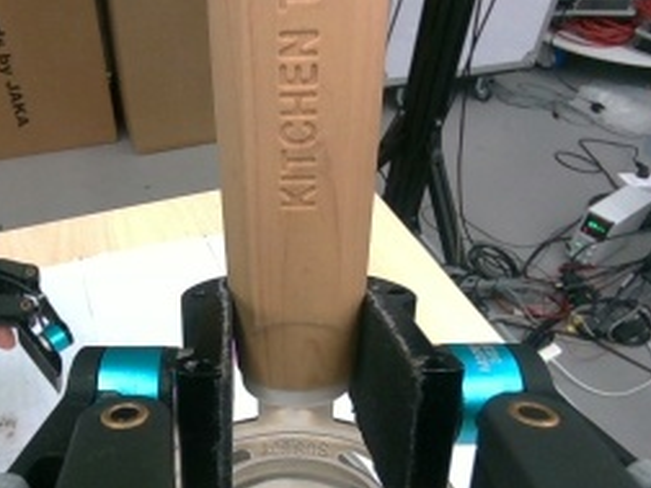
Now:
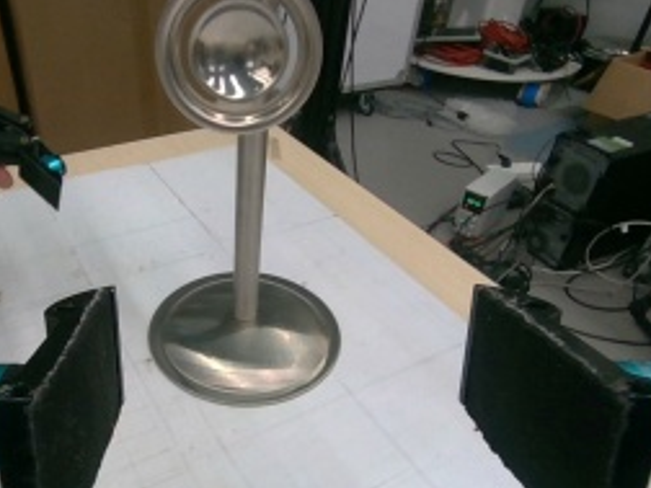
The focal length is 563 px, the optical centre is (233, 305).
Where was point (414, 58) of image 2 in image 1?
[548, 34]
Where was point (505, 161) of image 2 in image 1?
[642, 170]
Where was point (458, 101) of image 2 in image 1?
[595, 89]
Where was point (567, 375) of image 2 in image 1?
on the gripper
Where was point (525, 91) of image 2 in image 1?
out of view
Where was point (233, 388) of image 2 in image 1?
out of view
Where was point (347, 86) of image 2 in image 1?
[463, 68]
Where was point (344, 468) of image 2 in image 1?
out of view
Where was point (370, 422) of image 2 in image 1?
out of view
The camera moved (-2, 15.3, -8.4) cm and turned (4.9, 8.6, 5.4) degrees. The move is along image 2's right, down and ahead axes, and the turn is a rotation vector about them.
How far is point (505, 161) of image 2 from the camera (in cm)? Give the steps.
Same point in image 1: (642, 170)
Lens distortion: small
Corrected for the turn = (642, 170) rotated by (-4.9, -8.6, -5.4) degrees = (509, 199)
Parallax in y = 199 - 161 = 38 px
Pixels from centre = 199 - 305 = -106 px
Depth = (focal length * move down - pixels from centre * move ahead) / parallax = (563 * 15.3 - (-106) * (-8.4)) / 38 = (8613.9 - 890.4) / 38 = 7723.5 / 38 = 203.2 cm
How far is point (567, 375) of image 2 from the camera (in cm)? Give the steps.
Same point in image 1: it moves with the camera, so can't triangulate
Depth by eye: about 7.5 cm
